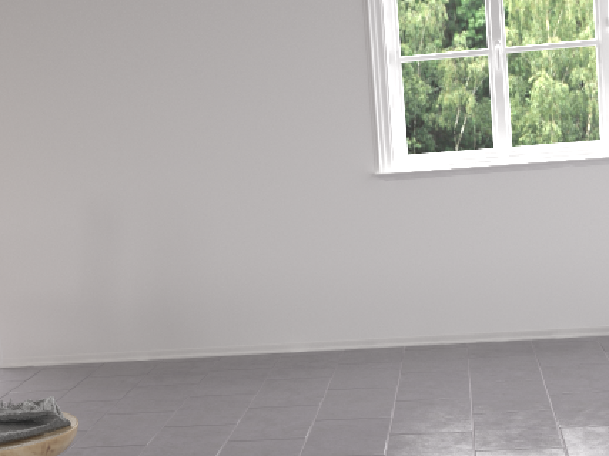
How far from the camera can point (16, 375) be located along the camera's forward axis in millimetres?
6240

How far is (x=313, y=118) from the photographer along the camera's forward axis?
6153 mm

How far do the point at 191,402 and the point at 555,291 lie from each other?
1.89m

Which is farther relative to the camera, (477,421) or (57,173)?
(57,173)

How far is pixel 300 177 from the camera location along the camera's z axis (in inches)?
244

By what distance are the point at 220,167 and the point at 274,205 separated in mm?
328

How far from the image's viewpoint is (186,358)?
634 centimetres

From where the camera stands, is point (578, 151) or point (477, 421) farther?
point (578, 151)

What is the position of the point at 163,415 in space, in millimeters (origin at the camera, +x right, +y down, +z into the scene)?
(-583, 774, 5183)

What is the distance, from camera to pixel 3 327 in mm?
6453

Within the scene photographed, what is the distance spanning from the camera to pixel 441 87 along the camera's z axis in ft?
20.6

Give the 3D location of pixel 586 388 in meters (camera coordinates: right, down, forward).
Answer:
(1.13, 0.64, 5.10)

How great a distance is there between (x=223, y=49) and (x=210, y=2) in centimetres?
23

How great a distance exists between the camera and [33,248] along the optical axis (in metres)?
6.39

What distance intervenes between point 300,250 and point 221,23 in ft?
3.83

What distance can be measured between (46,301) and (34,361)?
0.32m

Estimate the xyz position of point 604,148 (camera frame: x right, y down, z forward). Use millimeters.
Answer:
(1451, -383, 6196)

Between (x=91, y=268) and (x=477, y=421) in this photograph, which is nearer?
(x=477, y=421)

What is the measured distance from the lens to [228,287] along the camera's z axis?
6.29 meters

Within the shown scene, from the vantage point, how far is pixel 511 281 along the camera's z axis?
6.13 meters

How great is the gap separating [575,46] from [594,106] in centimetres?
30
